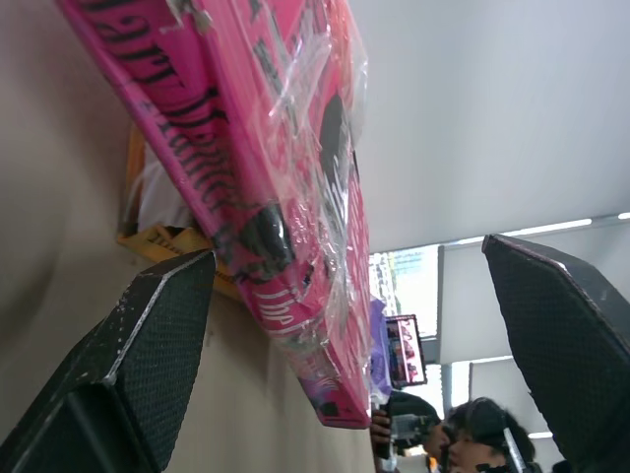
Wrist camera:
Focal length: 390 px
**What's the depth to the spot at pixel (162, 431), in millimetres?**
The camera is 70 mm from the spot at pixel (162, 431).

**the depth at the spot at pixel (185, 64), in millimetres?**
The camera is 66 mm from the spot at pixel (185, 64).

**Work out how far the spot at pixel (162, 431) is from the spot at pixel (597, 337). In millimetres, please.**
It's about 75 mm.

